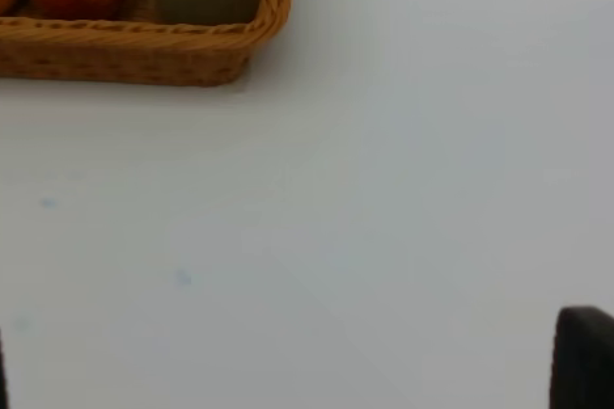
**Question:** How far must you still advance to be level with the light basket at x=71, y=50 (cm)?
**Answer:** 40.2

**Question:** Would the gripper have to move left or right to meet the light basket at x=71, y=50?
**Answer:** left

